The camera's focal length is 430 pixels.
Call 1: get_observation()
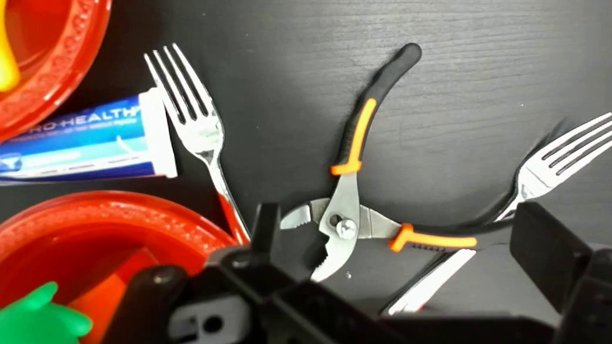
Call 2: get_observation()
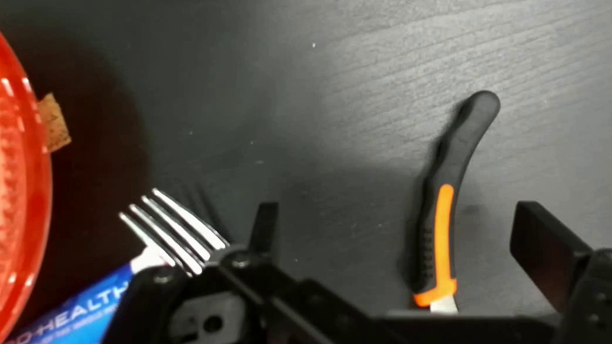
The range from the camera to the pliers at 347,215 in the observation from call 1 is 0.254 m.
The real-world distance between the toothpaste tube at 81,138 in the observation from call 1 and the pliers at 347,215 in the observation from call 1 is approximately 0.153 m.
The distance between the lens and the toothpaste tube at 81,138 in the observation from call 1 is 0.235 m.
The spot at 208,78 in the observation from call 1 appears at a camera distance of 0.258 m.
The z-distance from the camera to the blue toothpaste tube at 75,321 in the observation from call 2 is 0.174 m.
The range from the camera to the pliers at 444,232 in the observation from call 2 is 0.171 m.
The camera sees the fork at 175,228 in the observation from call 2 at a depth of 0.181 m.
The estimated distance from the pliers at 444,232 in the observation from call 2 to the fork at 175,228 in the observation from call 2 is 0.110 m.
